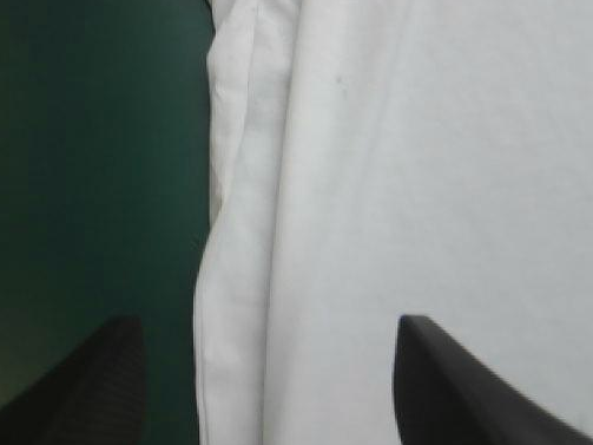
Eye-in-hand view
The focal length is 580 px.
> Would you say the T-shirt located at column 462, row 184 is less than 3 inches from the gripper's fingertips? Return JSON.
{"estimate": false}
